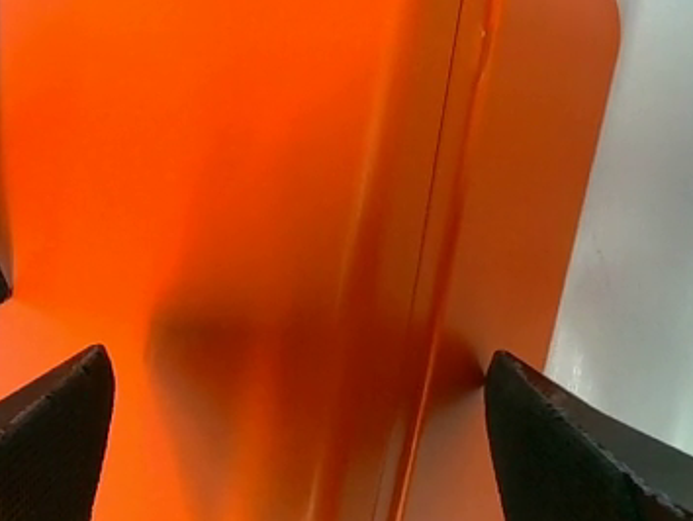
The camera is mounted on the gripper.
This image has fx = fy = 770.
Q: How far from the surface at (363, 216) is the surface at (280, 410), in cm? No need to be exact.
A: 4cm
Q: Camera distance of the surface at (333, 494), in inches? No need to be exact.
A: 5in
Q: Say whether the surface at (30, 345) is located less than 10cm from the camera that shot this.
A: No
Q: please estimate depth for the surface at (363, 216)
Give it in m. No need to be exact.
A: 0.12m
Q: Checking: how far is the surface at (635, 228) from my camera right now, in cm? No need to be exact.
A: 16cm
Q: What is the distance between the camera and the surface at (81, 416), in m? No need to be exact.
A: 0.13m
